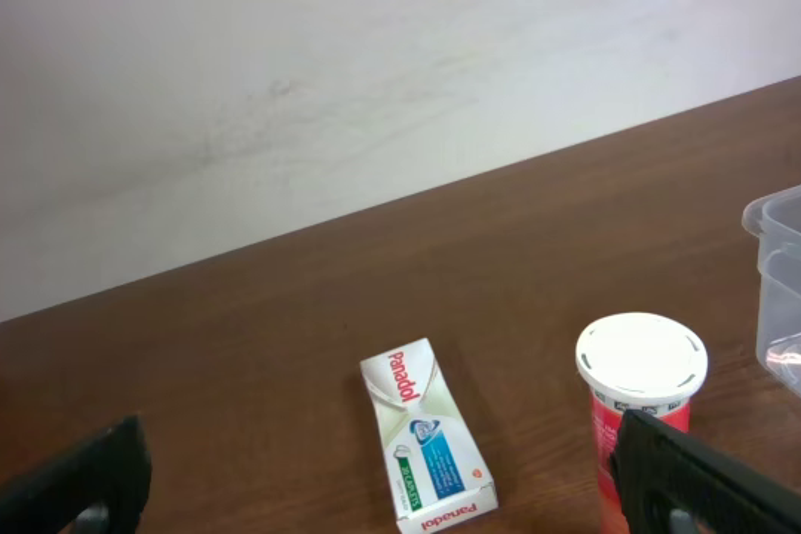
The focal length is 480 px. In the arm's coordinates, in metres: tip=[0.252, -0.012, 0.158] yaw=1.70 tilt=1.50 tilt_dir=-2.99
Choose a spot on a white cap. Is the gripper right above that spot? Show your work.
White cap: pixel (640, 389)
Spot straight below the gripper: below the image
Offset right in the image ≈ 0.064 m
Offset up in the image ≈ 0.033 m
Image right, in the arm's axes = (cos(yaw), sin(yaw)) = (cos(1.70), sin(1.70)) = (-0.129, 0.992)
Image up, in the arm's axes = (-sin(yaw), cos(yaw)) = (-0.992, -0.129)
Move = offset right × image right + offset up × image up = 0.064 × (-0.129, 0.992) + 0.033 × (-0.992, -0.129) = (-0.041, 0.059) m
New position = tip + move = (0.252, -0.012) + (-0.041, 0.059) = (0.211, 0.047) m
Distance to move = √((-0.041)² + 0.059²) = 0.072 m
Lined up (within 0.02 m)? 0.072 ≥ 0.02, so no
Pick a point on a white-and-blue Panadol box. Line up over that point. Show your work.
White-and-blue Panadol box: pixel (426, 435)
Spot straight below the gripper: below the image
Offset right in the image ≈ -0.016 m
Offset up in the image ≈ 0.120 m
Image right, in the arm's axes = (cos(yaw), sin(yaw)) = (cos(1.70), sin(1.70)) = (-0.129, 0.992)
Image up, in the arm's axes = (-sin(yaw), cos(yaw)) = (-0.992, -0.129)
Move = offset right × image right + offset up × image up = -0.016 × (-0.129, 0.992) + 0.120 × (-0.992, -0.129) = (-0.117, -0.031) m
New position = tip + move = (0.252, -0.012) + (-0.117, -0.031) = (0.135, -0.043) m
Distance to move = √((-0.117)² + (-0.031)²) = 0.121 m
Already lined up (within 0.02 m)? 0.121 ≥ 0.02, so no
